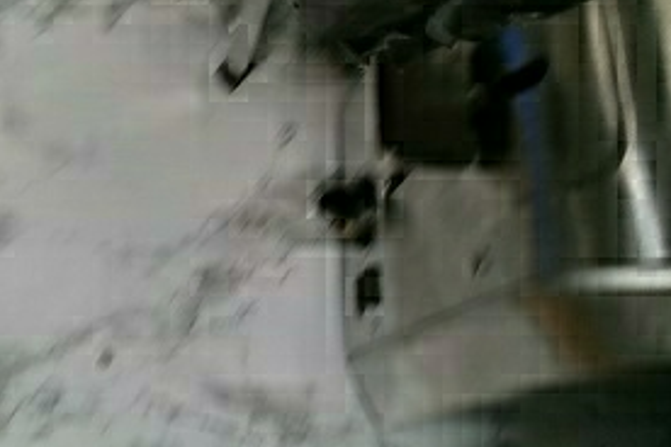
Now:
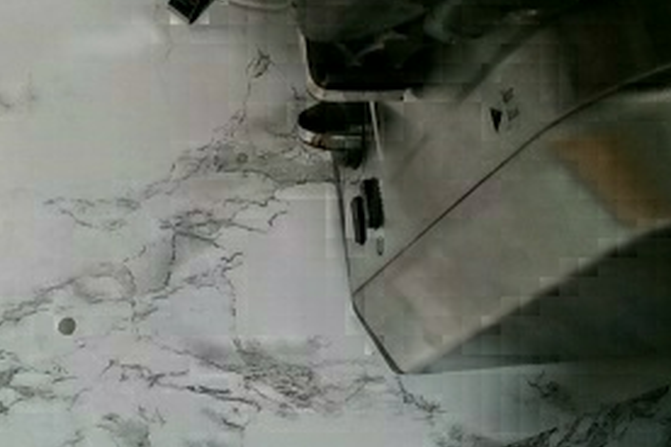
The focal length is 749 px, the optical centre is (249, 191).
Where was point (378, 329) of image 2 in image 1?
[365, 391]
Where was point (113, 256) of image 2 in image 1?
[148, 299]
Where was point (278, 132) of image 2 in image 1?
[297, 197]
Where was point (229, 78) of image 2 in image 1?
[260, 149]
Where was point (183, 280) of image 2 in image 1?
[205, 326]
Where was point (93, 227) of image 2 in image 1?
[134, 272]
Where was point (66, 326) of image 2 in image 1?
[104, 361]
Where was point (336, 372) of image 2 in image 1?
[326, 420]
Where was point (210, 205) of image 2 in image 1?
[233, 259]
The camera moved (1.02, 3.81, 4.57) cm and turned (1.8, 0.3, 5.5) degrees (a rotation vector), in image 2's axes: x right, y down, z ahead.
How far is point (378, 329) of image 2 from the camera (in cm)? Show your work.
In image 1: (365, 391)
Lens distortion: small
Without the rotation = (365, 391) rotated by (-1.8, -0.3, -5.5) degrees = (382, 404)
Shift in y = 404 − 329 = 75 px
Pixels from centre = 404 − 191 = 213 px
Depth = (focal length × move down − pixels from centre × move ahead) / shift = (749 × 3.81 − 213 × 4.57) / 75 = (2853.69 − 973.41) / 75 = 1880.28 / 75 = 25.1 cm
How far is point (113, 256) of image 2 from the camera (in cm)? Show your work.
In image 1: (148, 299)
Lens distortion: small
Without the rotation = (148, 299) rotated by (-1.8, -0.3, -5.5) degrees = (155, 333)
Shift in y = 333 − 256 = 77 px
Pixels from centre = 333 − 191 = 142 px
Depth = (focal length × move down − pixels from centre × move ahead) / shift = (749 × 3.81 − 142 × 4.57) / 77 = (2853.69 − 648.94) / 77 = 2204.75 / 77 = 28.6 cm
